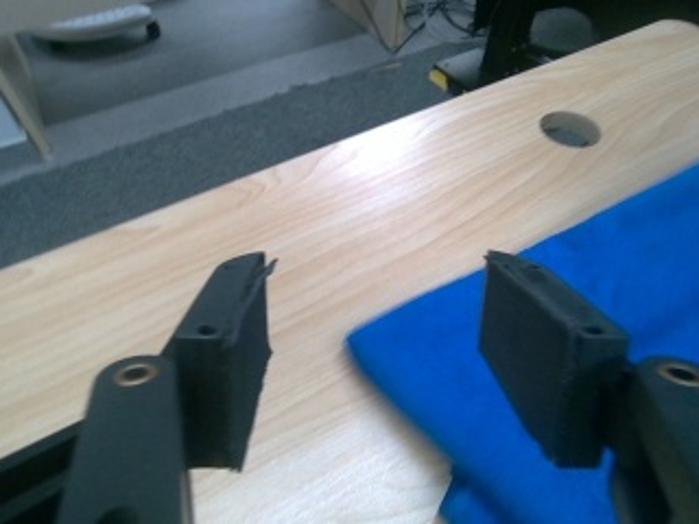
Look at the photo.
the spot at pixel (669, 350) observed depth (m) = 0.28
farthest of the spot at pixel (370, 46) and the spot at pixel (625, 195) = spot at pixel (370, 46)
range to the spot at pixel (510, 60) (m) = 1.49
camera range to the spot at pixel (359, 274) (m) = 0.31
